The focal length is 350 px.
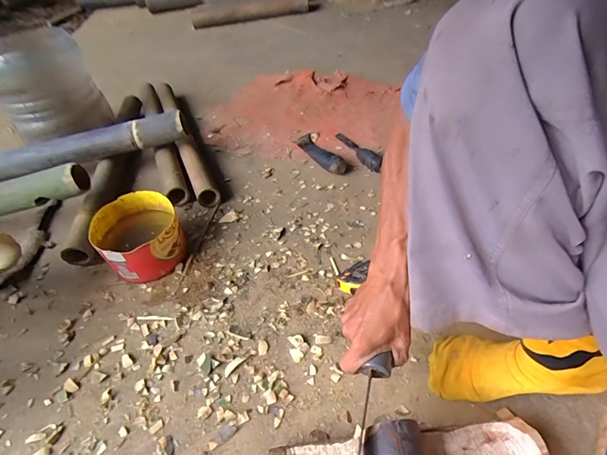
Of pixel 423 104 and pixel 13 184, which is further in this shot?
pixel 13 184

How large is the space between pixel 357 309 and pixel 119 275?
1.579 feet

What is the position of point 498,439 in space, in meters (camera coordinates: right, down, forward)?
(0.226, 0.246, 0.404)

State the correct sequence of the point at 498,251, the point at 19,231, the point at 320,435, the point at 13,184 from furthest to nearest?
the point at 19,231
the point at 13,184
the point at 320,435
the point at 498,251

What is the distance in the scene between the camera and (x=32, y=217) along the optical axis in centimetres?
79.1

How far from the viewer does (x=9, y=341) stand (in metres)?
0.574

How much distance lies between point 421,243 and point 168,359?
0.430 m

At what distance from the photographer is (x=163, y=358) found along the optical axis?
0.536m

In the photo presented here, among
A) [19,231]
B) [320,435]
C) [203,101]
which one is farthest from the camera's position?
[203,101]

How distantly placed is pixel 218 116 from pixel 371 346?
2.779 feet

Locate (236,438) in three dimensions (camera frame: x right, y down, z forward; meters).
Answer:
(-0.090, 0.281, 0.460)

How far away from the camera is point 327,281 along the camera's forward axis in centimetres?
61.8

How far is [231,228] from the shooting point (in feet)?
2.371

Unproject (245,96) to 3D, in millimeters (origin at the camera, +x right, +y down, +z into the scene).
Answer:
(-181, -410, 1075)

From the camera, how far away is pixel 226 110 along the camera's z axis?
1.031 metres

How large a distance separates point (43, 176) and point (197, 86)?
27.94 inches

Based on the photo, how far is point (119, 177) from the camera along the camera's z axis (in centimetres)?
85.9

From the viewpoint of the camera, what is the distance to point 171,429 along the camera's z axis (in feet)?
1.546

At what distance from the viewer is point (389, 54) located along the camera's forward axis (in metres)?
1.253

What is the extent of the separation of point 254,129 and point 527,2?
836 mm

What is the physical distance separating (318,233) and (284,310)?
0.183 meters

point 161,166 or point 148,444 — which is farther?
point 161,166

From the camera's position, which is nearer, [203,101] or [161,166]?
[161,166]
